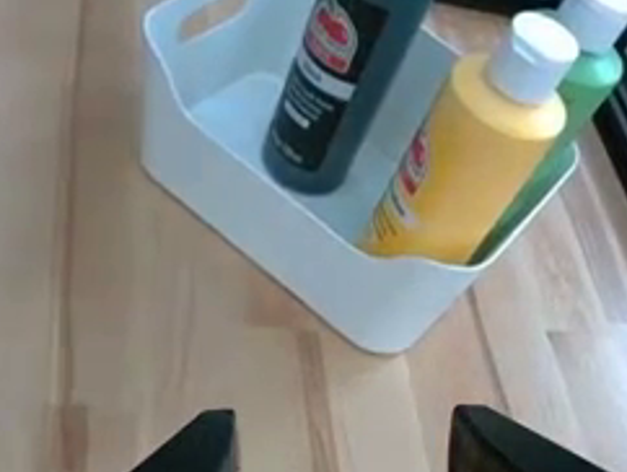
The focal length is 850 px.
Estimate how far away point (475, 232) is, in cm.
34.7
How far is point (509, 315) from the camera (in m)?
0.459
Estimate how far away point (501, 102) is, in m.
0.309
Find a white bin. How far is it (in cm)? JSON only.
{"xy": [379, 299], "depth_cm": 38.1}
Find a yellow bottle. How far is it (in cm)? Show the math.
Position in the image: (496, 120)
Edge pixels: (420, 254), (552, 19)
Span in pixels = √((552 - 420)² + (254 - 19)²) = 270 px
Physical span ≈ 10.3 cm
Distance = focal length · physical span / span in pixels = 850 · 10.3 / 270 = 32.4 cm
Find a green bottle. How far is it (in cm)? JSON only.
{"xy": [599, 6], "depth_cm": 34.2}
